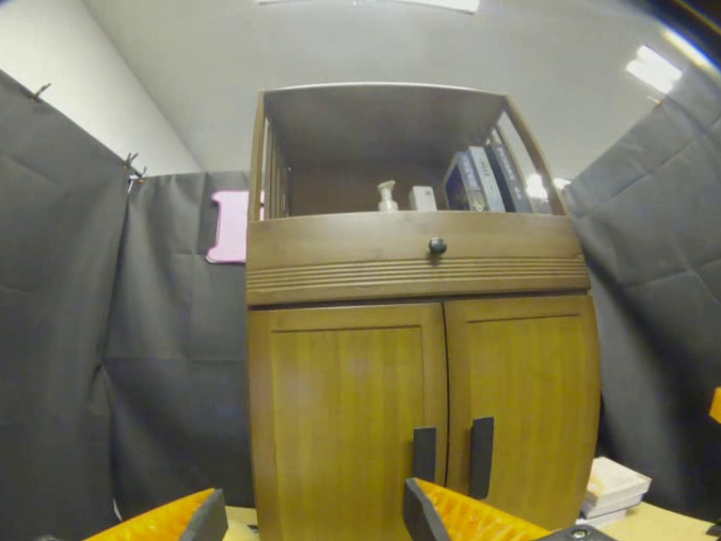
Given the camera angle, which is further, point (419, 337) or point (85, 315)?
point (85, 315)

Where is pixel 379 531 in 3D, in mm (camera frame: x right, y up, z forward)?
(47, -426, 362)

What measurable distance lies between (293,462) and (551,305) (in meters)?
0.458

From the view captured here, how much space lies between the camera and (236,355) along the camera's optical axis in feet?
3.204

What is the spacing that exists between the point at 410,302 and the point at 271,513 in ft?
1.368

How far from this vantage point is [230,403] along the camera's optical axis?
923mm

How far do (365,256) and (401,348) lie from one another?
0.163 meters

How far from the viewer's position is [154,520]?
7.6 cm

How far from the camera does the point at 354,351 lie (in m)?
0.464

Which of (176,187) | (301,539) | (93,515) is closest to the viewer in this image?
(301,539)

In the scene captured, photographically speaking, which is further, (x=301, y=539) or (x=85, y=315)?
(x=85, y=315)

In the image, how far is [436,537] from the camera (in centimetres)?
8.0

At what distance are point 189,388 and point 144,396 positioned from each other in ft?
0.552

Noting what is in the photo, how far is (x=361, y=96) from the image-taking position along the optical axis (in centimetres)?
76.8

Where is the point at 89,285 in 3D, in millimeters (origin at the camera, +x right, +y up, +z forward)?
(-876, -20, 860)

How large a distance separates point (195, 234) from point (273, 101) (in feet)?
1.959

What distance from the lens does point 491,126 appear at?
2.677 ft

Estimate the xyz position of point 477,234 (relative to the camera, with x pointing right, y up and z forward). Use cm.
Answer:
(18.3, 6.8, 51.2)

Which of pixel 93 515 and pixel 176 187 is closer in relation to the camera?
pixel 93 515

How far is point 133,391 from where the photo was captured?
872mm

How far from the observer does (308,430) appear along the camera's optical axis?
1.385 ft

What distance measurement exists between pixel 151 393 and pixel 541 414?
3.542 ft

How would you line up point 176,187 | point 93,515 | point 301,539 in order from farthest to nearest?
point 176,187 → point 93,515 → point 301,539
